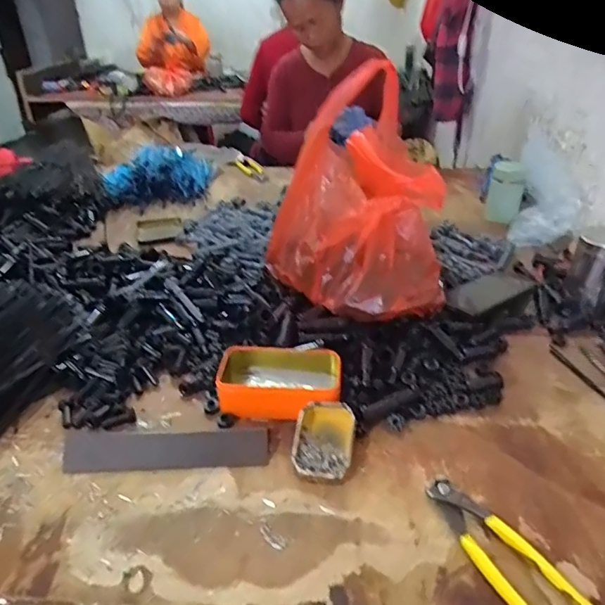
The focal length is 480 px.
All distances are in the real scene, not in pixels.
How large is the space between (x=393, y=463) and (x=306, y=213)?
340mm

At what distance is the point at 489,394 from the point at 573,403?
96 millimetres

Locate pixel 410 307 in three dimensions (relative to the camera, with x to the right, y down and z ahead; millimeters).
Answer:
(145, 7, 645)

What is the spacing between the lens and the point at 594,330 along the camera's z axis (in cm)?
67.1

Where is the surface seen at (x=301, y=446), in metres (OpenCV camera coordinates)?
(-0.001, 0.154, 0.514)

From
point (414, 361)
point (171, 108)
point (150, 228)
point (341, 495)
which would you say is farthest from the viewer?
point (171, 108)

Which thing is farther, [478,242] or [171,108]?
[171,108]

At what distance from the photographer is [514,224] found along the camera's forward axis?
37.12 inches

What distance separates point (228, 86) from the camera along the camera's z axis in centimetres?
230.3

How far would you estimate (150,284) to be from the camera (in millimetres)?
748

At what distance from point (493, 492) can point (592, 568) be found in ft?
0.316

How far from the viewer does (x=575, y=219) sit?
862mm

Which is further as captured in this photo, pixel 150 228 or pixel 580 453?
pixel 150 228

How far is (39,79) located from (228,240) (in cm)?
205.3

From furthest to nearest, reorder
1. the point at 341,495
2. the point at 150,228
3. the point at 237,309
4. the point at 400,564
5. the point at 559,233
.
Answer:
1. the point at 150,228
2. the point at 559,233
3. the point at 237,309
4. the point at 341,495
5. the point at 400,564

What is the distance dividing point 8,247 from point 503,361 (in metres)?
0.845

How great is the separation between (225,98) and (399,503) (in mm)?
2183

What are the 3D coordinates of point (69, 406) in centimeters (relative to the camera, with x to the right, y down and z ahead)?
(-28.1, 12.6, 58.2)

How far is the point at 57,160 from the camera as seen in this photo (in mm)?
1250

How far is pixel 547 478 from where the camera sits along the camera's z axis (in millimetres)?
488

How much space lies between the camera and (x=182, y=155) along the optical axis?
48.74 inches

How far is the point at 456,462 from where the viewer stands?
20.14 inches

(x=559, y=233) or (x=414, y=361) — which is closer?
(x=414, y=361)
